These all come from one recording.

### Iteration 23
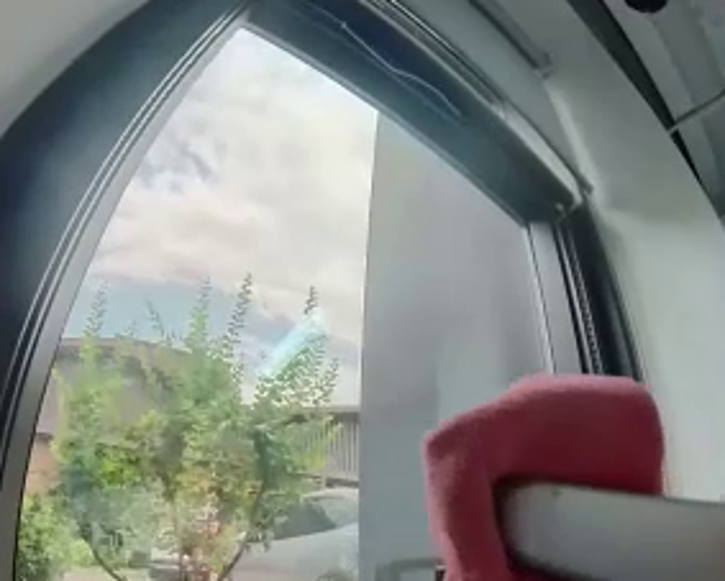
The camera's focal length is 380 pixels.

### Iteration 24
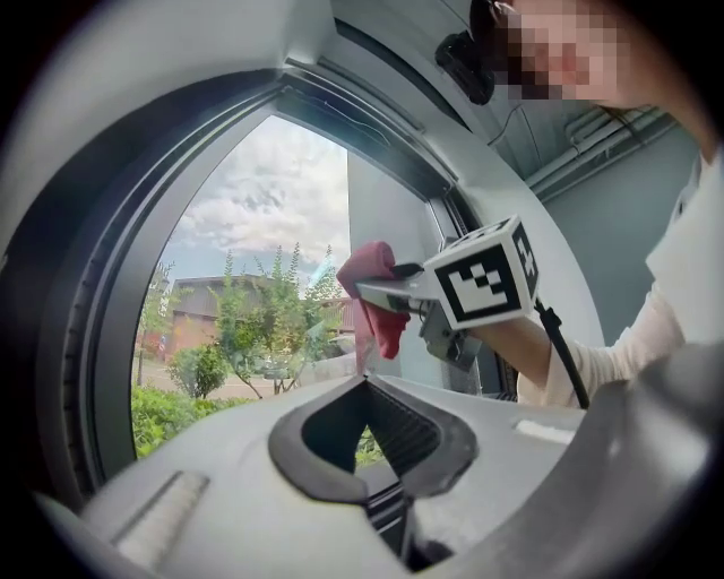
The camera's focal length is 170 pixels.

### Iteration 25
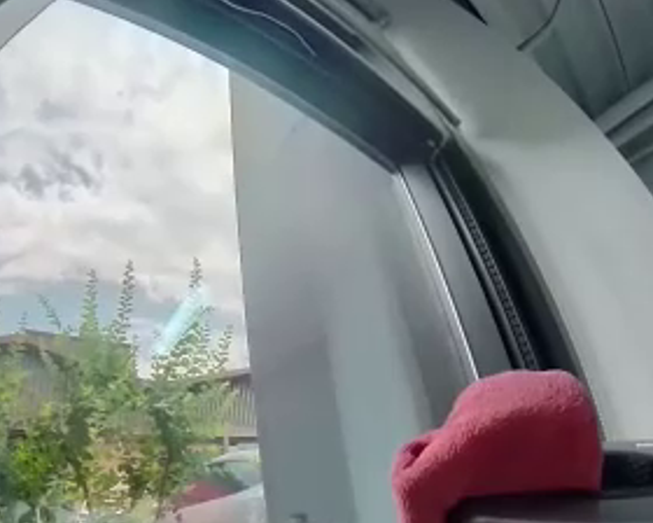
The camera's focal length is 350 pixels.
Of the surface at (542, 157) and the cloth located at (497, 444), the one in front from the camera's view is the cloth located at (497, 444).
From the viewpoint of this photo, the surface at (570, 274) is 52 cm away.
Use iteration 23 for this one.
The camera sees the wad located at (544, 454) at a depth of 9 cm.
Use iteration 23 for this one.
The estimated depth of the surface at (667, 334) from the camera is 55 cm.
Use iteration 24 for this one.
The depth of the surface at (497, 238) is 9 cm.
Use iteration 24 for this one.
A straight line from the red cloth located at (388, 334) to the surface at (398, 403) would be 18 cm long.
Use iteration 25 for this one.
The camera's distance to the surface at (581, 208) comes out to 54 cm.
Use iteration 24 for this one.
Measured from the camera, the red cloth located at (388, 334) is 25 cm away.
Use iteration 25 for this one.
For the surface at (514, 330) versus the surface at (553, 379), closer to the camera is the surface at (553, 379).
